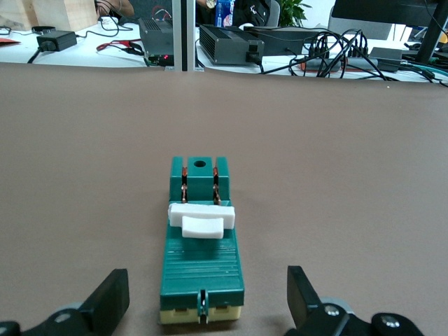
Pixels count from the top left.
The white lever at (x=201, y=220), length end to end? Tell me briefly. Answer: I'd guess 0.037 m.
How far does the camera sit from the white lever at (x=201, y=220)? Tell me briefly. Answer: It's 0.149 m away.
